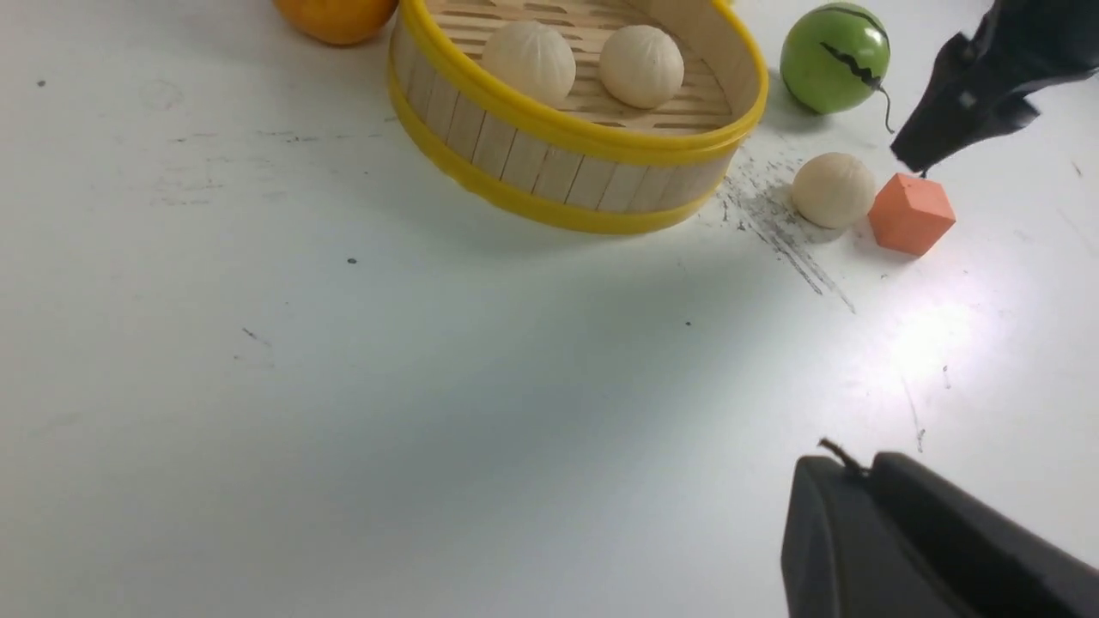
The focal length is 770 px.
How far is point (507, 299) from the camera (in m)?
0.39
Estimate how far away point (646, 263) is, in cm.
44.1
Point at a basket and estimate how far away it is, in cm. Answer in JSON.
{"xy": [597, 166], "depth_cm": 40.4}
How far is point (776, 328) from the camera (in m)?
0.44
